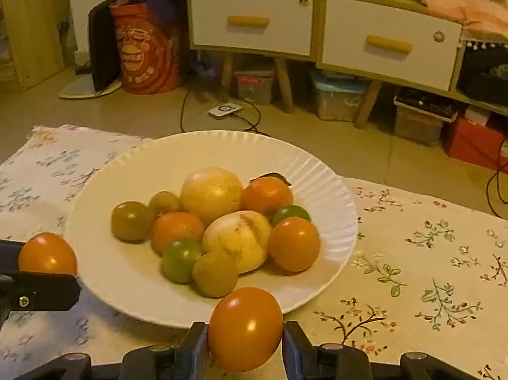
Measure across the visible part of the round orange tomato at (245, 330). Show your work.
Physical size ≈ 3.1 cm
Edge pixels: (245, 287), (245, 371)
Apparent size = 371 − 287 = 84 px
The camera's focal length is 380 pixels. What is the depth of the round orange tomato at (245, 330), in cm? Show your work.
Depth = focal length × physical size / apparent size = 380 × 3.1 / 84 = 14.0 cm
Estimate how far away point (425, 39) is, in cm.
79.2
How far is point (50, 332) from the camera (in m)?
0.24
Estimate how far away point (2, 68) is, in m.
1.39
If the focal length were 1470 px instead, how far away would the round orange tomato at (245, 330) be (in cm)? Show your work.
Depth = focal length × physical size / apparent size = 1470 × 3.1 / 84 = 54.2 cm
